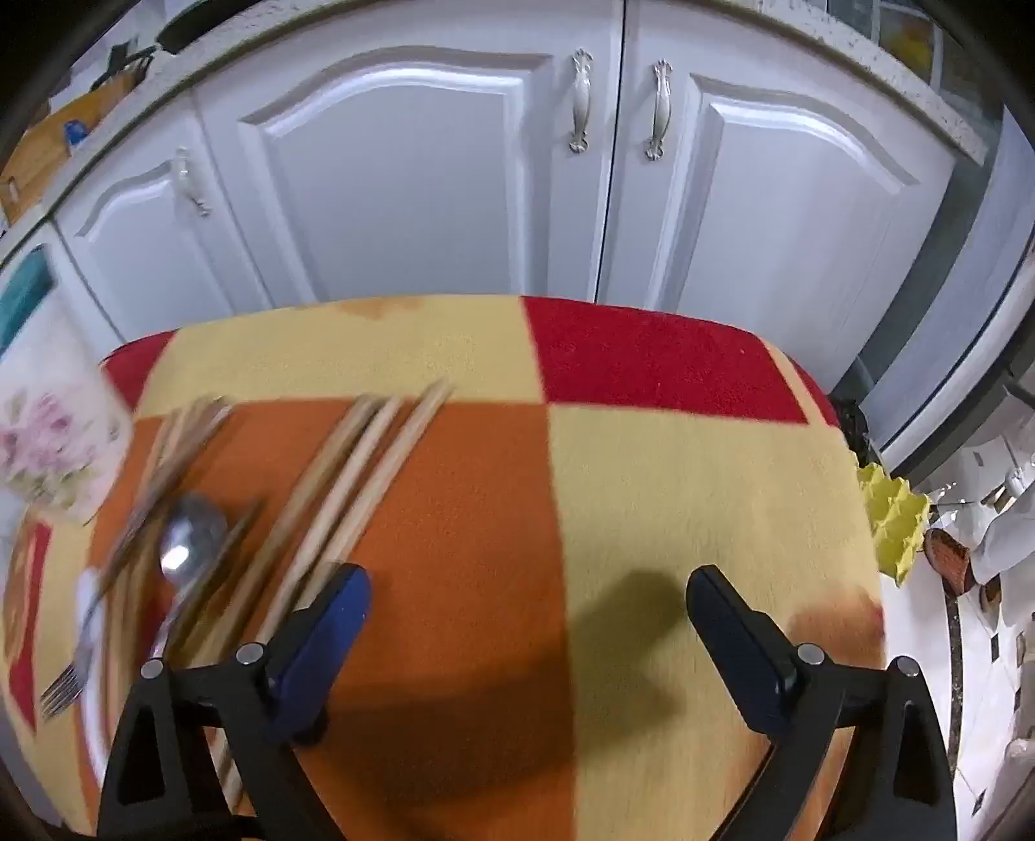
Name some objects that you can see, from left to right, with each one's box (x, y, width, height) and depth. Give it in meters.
metal spoon: [150, 493, 77, 165], 0.130 m
wooden chopstick: [190, 395, 188, 271], 0.134 m
wooden chopstick: [212, 380, 240, 431], 0.145 m

